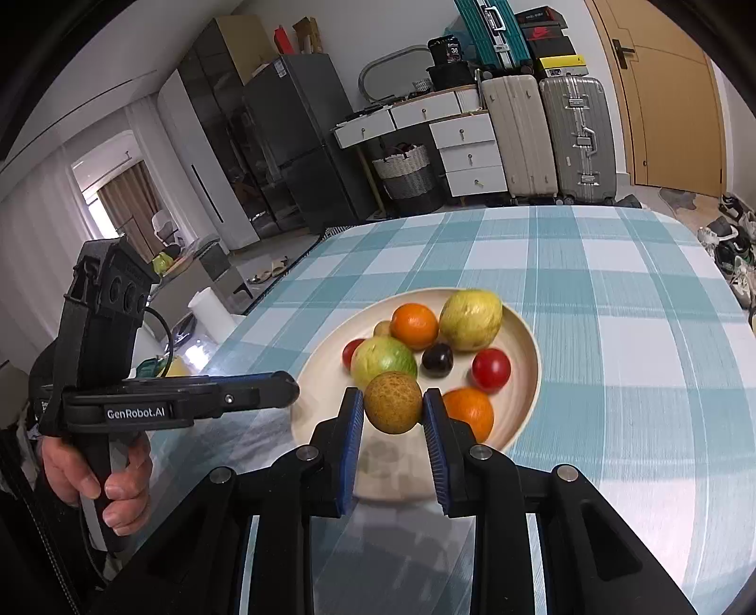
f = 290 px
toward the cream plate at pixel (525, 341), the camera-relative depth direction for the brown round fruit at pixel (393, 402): farther
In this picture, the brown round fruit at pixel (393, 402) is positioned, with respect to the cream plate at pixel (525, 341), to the left.
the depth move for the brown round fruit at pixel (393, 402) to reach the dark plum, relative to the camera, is farther
